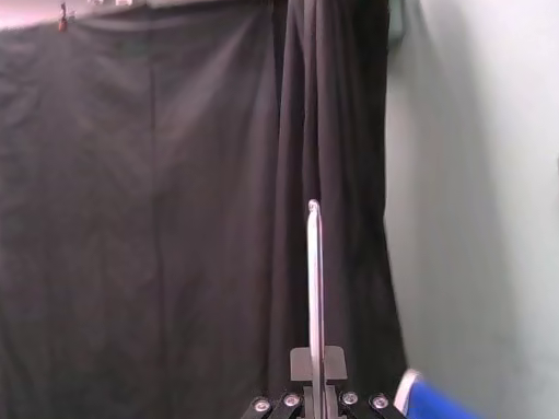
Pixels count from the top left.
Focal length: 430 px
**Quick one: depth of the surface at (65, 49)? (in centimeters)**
I'd estimate 138.8 centimeters.

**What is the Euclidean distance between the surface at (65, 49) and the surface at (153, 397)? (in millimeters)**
Estimated: 1113 millimeters.

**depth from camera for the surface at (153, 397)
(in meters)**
I'd estimate 1.237 meters.

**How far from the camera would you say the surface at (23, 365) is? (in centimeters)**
It's about 131.1 centimeters away.

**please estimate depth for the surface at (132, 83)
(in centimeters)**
I'd say 132.2 centimeters.

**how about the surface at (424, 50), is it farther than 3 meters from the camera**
no

